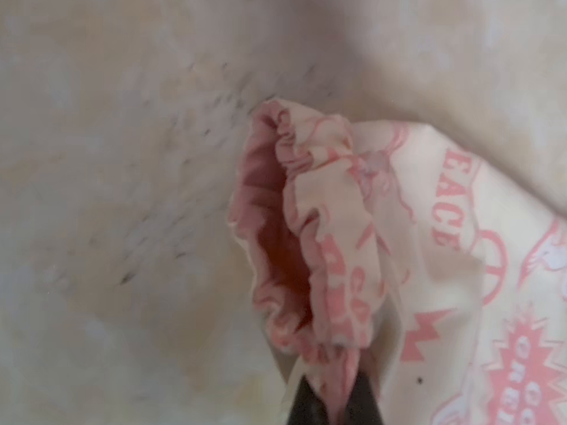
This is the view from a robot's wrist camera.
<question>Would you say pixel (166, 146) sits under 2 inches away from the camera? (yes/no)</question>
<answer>No.</answer>
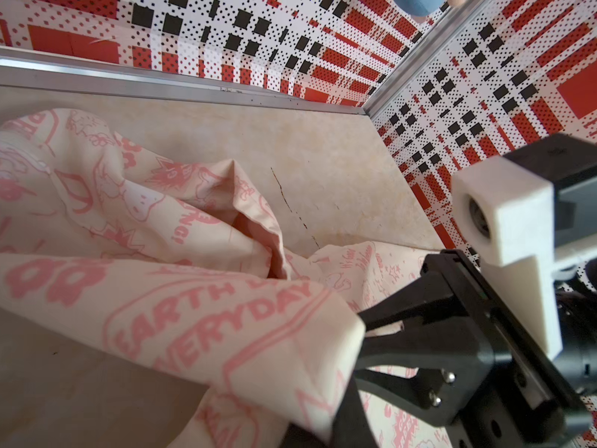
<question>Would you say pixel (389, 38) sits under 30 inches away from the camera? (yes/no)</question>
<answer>Yes.</answer>
